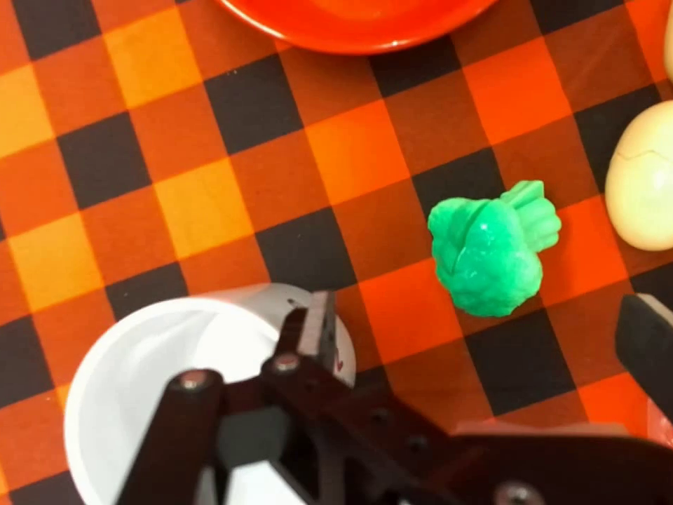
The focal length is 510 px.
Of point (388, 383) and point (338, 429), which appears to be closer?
point (338, 429)

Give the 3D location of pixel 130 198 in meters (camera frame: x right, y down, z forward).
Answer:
(-0.102, -0.027, 0.266)

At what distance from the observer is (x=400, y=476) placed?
80 mm

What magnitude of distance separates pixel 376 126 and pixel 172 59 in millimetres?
108

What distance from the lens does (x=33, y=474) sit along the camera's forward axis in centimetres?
27.3

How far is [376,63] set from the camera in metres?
0.247

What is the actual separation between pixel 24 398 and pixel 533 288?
254mm

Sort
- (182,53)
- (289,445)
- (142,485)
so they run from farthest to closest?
(182,53) > (289,445) > (142,485)

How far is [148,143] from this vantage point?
26.5 centimetres

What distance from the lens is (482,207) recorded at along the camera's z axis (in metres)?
0.192

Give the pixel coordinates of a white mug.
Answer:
[160, 365]

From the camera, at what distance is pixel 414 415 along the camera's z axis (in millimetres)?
91

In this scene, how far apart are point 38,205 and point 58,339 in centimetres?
6.8

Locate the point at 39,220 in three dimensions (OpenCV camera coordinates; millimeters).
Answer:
(-149, -16, 273)

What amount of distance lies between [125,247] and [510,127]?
19.7 centimetres

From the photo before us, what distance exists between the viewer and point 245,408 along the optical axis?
0.364 feet

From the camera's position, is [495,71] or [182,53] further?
[182,53]

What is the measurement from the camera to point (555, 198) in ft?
0.762
